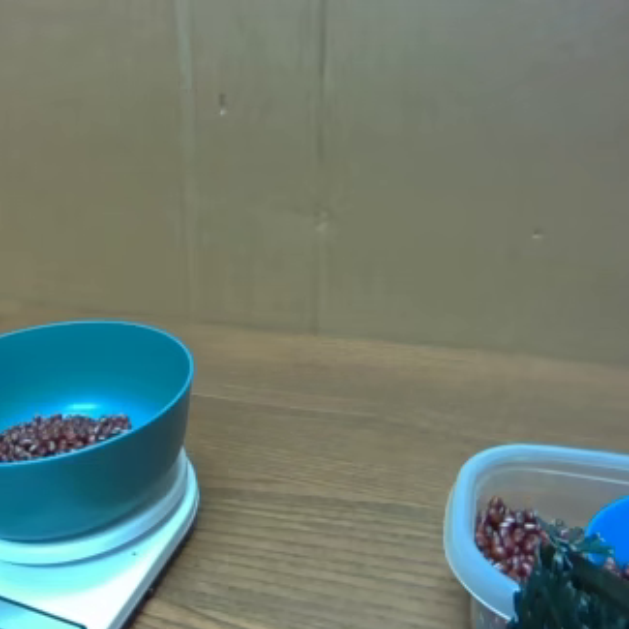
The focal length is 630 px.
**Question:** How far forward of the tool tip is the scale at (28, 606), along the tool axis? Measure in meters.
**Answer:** 0.157

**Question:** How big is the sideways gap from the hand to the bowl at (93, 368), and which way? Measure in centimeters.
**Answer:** left 9.1

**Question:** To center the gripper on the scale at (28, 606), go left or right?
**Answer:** left

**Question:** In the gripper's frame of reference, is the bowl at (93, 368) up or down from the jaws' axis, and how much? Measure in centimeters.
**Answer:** down 12.4

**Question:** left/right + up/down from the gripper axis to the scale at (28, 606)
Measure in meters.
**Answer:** left 0.098; down 0.176

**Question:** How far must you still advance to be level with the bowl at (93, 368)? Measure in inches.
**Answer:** 12.4

